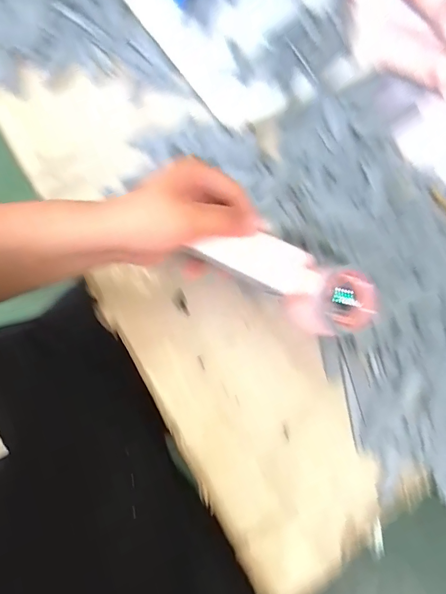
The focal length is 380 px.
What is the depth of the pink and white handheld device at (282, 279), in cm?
31.8
